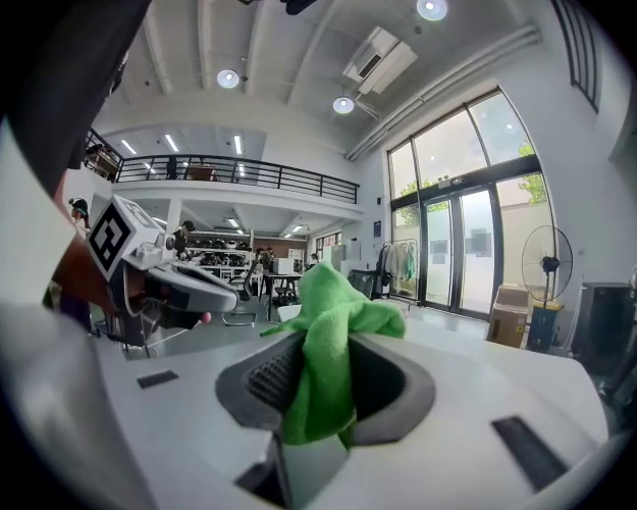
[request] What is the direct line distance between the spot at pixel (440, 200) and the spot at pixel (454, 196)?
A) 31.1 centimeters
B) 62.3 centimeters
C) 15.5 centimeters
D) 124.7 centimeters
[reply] A
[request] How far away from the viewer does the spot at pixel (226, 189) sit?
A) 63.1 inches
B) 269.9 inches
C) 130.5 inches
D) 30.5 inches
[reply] C
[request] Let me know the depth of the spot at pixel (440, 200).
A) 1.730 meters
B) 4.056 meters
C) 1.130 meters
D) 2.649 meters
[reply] D
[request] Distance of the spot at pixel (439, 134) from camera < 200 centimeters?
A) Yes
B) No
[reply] B
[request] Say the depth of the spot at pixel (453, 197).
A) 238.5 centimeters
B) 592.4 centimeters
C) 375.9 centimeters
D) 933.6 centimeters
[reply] A
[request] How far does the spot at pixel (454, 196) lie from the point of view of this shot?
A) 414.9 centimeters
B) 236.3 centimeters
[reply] B
